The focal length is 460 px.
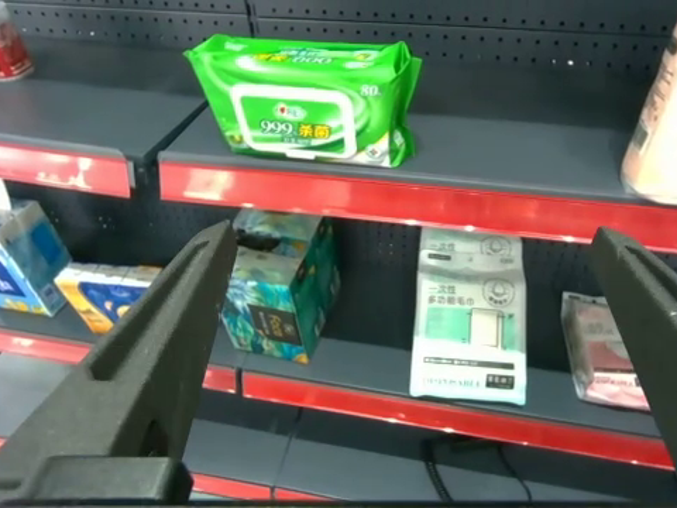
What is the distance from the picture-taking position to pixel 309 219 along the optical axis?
694 mm

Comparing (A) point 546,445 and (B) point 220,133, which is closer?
(B) point 220,133

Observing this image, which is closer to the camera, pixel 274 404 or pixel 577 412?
pixel 577 412

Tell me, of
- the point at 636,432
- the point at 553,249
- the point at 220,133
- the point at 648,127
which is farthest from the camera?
the point at 553,249

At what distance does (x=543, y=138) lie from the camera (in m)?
0.47

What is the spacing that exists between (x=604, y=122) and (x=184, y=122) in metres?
0.46

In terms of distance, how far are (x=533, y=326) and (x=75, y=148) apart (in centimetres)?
67.1

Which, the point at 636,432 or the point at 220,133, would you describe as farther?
the point at 636,432

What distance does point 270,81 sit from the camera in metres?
0.40

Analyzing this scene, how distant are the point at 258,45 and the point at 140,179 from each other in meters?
0.17

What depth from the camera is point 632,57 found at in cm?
55.0

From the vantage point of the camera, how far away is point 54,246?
77.6cm

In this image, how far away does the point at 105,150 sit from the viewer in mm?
472

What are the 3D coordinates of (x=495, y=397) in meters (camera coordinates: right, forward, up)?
(0.221, 0.638, -0.202)

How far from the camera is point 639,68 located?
1.817 feet

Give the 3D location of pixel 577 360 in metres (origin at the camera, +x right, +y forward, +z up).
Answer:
(0.364, 0.678, -0.162)

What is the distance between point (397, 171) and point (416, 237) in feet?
1.23

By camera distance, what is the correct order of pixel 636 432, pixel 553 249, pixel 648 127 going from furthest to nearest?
pixel 553 249 > pixel 636 432 > pixel 648 127

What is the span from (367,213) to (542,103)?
10.76 inches

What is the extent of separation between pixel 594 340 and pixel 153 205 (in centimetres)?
76.8

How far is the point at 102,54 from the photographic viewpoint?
678mm

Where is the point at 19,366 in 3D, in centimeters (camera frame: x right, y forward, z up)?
(-71.3, 111.0, -25.2)

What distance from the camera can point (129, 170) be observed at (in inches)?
18.32
